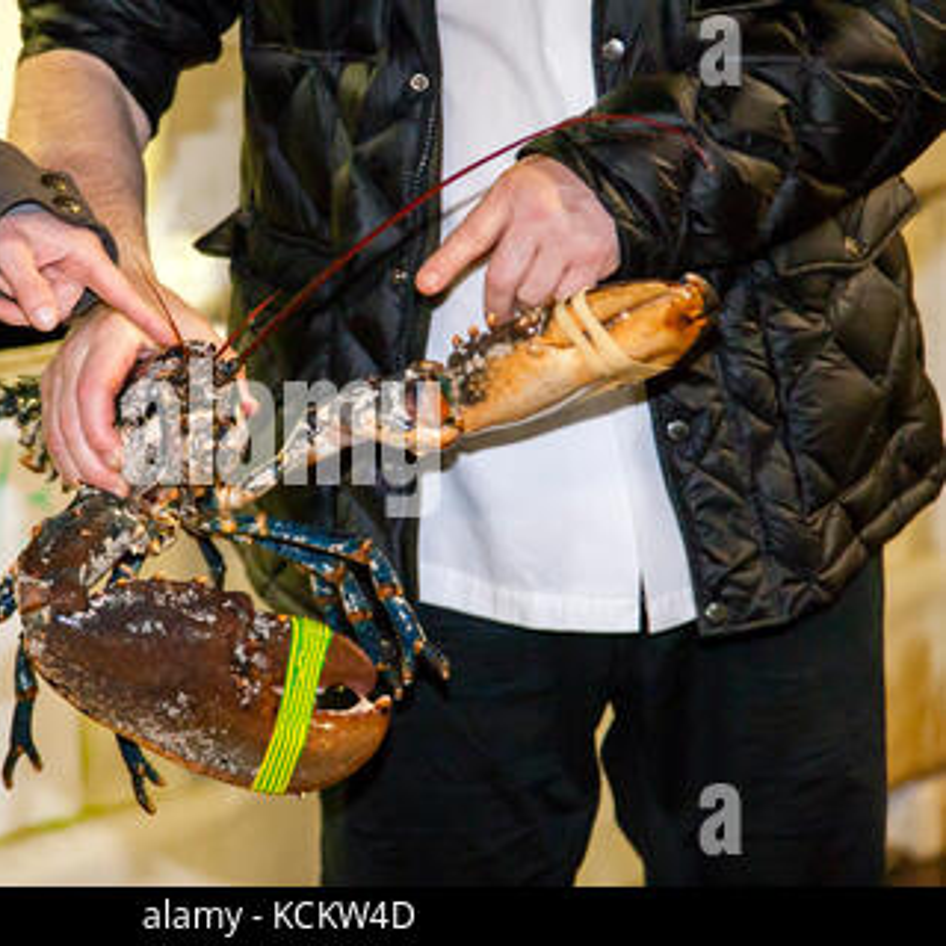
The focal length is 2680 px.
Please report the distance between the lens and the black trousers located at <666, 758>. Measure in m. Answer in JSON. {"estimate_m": 1.81}
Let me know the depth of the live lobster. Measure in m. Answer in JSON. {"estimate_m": 1.58}
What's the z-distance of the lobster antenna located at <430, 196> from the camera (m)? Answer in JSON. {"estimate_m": 1.67}
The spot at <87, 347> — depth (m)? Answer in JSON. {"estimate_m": 1.63}
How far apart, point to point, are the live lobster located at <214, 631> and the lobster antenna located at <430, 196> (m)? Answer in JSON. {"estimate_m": 0.31}
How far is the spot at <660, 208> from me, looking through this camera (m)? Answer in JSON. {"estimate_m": 1.59}
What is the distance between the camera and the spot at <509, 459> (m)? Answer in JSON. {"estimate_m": 1.74}
